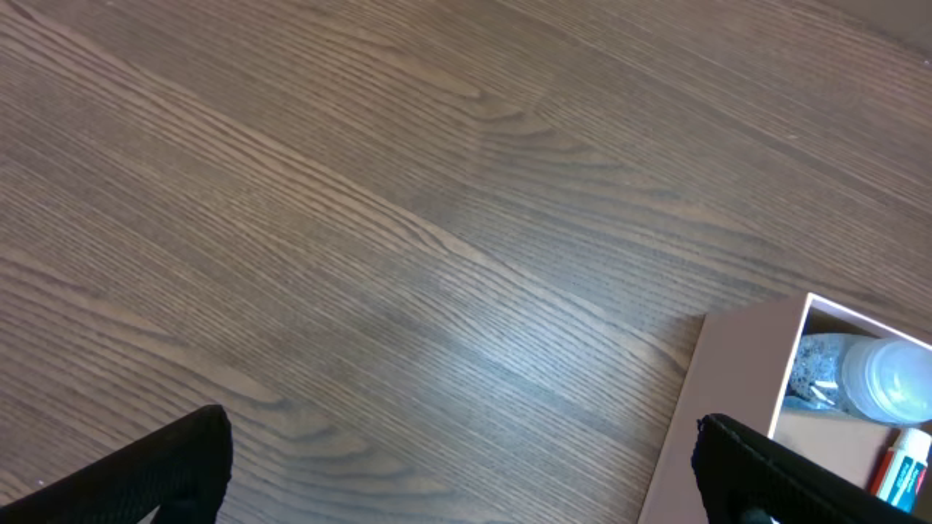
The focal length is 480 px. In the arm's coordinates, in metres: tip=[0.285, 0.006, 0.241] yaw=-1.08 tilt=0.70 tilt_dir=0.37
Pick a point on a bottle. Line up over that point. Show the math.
Bottle: at (859, 376)
Where the gripper would land: (428, 393)
Gap right in the image ≈ 0.217 m
Gap up in the image ≈ 0.013 m
Image right, in the arm's axes = (cos(yaw), sin(yaw)) = (cos(-1.08), sin(-1.08)) = (0.471, -0.882)
Image up, in the arm's axes = (-sin(yaw), cos(yaw)) = (0.882, 0.471)
Move = gap right · image right + gap up · image up = 0.217 · (0.471, -0.882) + 0.013 · (0.882, 0.471) = (0.114, -0.185) m
Goal = tip + move = (0.285, 0.006) + (0.114, -0.185) = (0.399, -0.179) m
Distance to move = √(0.114² + (-0.185)²) = 0.217 m
Lined up already (within 0.02 m)? 0.217 ≥ 0.02, so no
